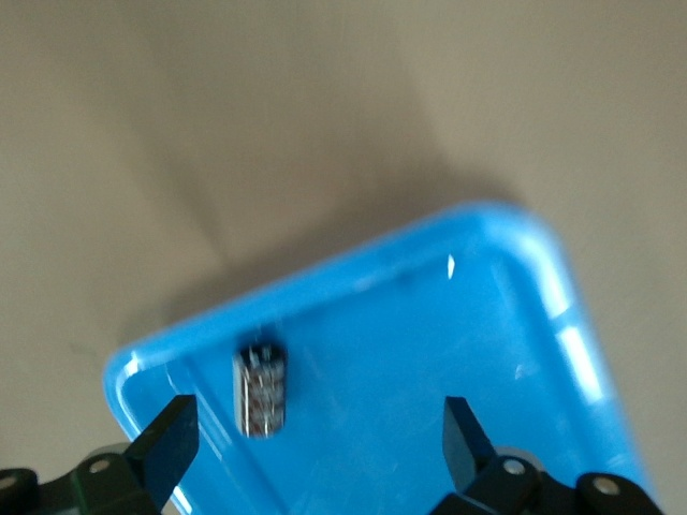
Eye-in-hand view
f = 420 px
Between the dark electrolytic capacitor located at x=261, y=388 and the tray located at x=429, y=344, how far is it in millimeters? 97 mm.
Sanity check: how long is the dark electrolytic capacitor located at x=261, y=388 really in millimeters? 57 mm.
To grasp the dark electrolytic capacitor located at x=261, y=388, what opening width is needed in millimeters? 30 mm.
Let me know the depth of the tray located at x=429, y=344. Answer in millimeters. 224 mm.
